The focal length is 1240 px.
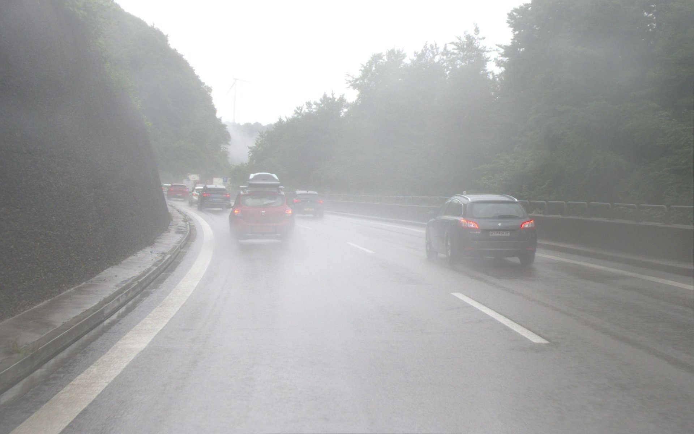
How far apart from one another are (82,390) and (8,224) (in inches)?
196

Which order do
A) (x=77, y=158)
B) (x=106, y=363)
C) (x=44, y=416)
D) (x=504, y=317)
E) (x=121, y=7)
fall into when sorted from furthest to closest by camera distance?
1. (x=121, y=7)
2. (x=77, y=158)
3. (x=504, y=317)
4. (x=106, y=363)
5. (x=44, y=416)

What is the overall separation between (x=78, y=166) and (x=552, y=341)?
9.58m

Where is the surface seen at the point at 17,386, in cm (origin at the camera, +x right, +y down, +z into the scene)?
(-250, 132, 948)

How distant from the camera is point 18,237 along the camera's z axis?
13.9 meters

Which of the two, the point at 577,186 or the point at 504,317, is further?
the point at 577,186

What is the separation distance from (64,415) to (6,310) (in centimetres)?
433

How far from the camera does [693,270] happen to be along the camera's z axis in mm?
22556

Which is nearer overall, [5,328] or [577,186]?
[5,328]

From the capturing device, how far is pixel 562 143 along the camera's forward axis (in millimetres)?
65667

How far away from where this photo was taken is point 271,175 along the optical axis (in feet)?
106

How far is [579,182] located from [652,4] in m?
10.9

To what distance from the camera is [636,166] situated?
2125 inches

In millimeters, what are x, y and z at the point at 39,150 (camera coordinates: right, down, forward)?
(-4086, -817, 16584)

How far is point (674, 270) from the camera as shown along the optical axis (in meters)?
23.6

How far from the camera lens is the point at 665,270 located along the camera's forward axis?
78.0 feet

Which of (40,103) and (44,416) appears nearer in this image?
(44,416)

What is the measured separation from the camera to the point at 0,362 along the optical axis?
1003cm

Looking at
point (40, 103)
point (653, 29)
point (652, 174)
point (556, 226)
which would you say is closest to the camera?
point (40, 103)

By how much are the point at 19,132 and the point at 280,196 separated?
16954mm

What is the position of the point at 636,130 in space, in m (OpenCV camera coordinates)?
(13.16, -3.69, 55.92)

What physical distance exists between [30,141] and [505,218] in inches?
415

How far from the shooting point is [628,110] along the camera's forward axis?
184ft
